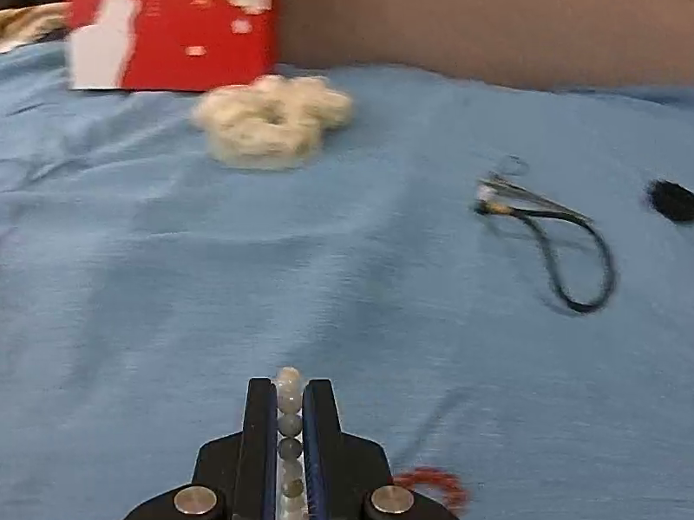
- In terms of distance to the camera, which is greater: the blue cloth or the white scrunchie at pixel [268, 125]?
- the white scrunchie
- need width of the white scrunchie at pixel [268, 125]
Use m.
- 0.122 m
